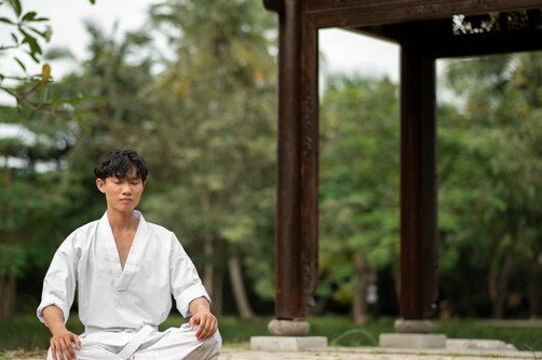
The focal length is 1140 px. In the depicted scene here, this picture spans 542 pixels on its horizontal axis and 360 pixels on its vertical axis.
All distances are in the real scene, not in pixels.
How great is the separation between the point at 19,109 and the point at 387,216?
16972 mm

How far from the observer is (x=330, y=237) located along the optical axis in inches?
1038

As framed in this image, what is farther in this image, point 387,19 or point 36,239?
point 36,239

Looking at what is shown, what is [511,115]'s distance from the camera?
24718mm

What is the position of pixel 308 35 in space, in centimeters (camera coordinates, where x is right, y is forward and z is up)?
(30, 926, 117)

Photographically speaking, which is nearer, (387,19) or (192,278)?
(192,278)

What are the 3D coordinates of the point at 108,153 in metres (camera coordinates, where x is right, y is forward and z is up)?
(-0.81, 5.66, 0.13)

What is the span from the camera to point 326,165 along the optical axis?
27.4m

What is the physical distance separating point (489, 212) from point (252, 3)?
28.5ft

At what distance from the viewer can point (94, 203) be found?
87.6 feet

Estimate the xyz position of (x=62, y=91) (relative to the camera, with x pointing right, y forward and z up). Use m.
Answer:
(-4.88, 26.66, 2.08)

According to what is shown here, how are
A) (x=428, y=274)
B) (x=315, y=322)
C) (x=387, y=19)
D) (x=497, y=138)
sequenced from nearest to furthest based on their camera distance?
(x=387, y=19) → (x=428, y=274) → (x=315, y=322) → (x=497, y=138)

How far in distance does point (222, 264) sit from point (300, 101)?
61.6 feet

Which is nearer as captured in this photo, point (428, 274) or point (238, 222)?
point (428, 274)

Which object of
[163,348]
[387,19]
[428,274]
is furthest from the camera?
[428,274]

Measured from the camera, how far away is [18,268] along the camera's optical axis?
23.9 meters

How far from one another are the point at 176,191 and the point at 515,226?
766 centimetres

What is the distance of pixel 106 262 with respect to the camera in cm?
558

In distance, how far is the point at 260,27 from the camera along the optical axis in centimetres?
2935

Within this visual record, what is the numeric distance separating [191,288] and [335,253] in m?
21.9

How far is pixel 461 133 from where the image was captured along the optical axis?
25164 millimetres

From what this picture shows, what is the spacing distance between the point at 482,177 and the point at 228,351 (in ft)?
54.1

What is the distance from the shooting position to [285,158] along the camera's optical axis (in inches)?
363
